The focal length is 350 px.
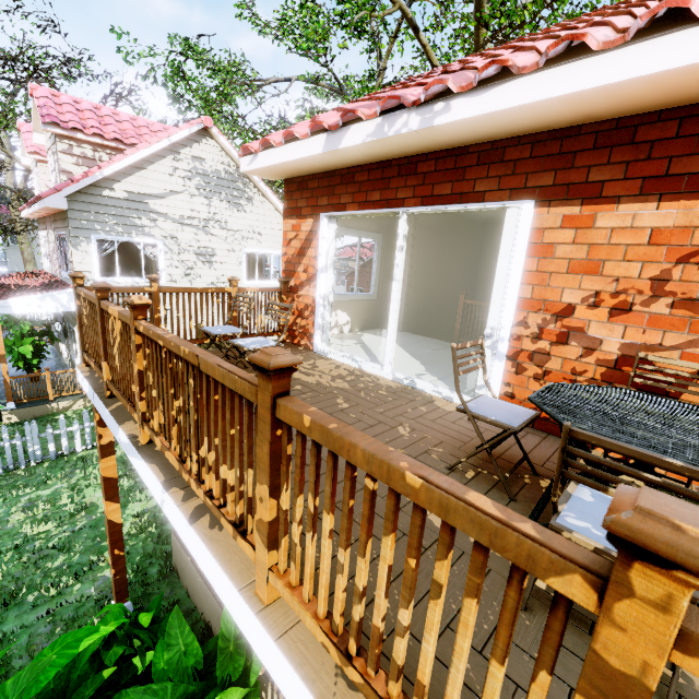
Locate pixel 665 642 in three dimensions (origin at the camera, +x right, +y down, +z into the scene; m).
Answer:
(0.48, 0.45, 0.54)

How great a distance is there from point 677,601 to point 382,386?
3814 mm

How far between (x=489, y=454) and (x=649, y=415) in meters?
0.91

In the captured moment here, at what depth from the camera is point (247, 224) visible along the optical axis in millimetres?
13867

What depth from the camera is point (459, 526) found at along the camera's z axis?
78 cm

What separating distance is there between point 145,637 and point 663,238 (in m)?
5.58

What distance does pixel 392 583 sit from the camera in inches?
64.7

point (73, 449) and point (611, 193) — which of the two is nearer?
point (611, 193)

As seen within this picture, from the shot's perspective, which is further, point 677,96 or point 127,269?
point 127,269

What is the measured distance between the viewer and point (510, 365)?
3.54 meters

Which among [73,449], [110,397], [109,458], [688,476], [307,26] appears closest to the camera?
[688,476]

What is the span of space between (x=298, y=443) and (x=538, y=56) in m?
3.58

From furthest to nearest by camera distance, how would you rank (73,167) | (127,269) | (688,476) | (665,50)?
1. (127,269)
2. (73,167)
3. (665,50)
4. (688,476)

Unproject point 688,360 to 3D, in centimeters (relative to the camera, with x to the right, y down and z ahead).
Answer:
(254, 9, 262)

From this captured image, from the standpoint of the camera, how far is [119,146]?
1075 centimetres

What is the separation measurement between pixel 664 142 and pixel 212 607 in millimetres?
6904

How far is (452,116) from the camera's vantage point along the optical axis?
3023mm

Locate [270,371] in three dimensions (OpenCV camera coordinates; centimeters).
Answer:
(-28, 8, 122)

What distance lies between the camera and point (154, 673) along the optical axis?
9.84 feet

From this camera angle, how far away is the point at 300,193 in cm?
551

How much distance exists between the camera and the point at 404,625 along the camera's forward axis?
0.97 metres

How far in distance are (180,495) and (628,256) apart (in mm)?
3698
